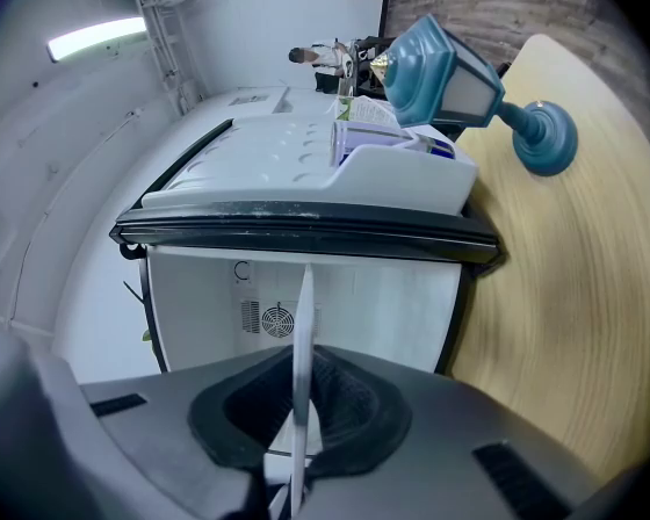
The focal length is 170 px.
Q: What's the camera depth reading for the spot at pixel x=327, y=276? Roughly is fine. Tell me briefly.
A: About 40 centimetres.
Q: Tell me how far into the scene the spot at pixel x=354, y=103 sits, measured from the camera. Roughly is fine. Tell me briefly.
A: About 22 centimetres.
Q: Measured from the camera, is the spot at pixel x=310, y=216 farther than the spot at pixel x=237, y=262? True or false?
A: False
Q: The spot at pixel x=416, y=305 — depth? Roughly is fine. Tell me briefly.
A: Looks like 24 centimetres.
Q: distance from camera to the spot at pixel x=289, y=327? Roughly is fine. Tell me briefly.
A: It's about 41 centimetres away.
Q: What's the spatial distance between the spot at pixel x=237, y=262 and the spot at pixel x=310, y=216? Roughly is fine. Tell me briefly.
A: ~33 centimetres
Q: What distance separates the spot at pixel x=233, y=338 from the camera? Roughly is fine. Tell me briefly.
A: About 42 centimetres from the camera.
